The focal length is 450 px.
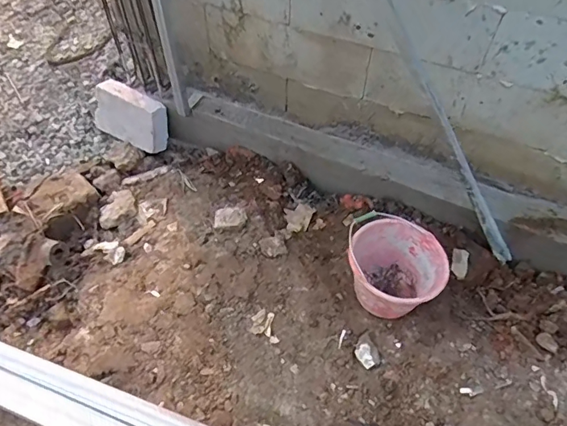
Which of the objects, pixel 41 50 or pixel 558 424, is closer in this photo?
pixel 558 424

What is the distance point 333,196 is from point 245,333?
66.9 cm

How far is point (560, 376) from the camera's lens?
4.368 feet

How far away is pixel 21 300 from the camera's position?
5.126 ft

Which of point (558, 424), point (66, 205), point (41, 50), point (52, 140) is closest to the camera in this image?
point (558, 424)

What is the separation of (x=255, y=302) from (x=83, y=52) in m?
1.617

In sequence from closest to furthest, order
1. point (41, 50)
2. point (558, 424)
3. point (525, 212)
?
point (558, 424) < point (525, 212) < point (41, 50)

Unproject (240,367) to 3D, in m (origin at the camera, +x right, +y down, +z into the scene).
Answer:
(-0.131, 0.475, 1.378)

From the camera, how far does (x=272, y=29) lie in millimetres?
1546

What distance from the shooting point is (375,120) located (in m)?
1.645

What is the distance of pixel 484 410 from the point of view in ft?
4.162

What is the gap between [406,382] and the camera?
1.306 meters

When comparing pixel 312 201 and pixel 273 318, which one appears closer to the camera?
pixel 273 318

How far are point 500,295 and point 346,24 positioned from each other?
102.3cm

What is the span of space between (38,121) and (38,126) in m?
0.034

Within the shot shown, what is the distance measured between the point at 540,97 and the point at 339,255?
779 millimetres

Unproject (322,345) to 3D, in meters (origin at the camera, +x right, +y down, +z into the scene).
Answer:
(0.120, 0.404, 1.369)

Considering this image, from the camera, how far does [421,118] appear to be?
1.585 m

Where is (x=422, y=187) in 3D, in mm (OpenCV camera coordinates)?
(500, -93, 1610)

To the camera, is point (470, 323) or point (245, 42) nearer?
point (470, 323)

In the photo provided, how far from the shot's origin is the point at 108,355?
1.387m

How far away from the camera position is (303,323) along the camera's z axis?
1.406 meters

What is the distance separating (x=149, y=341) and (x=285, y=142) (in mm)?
861
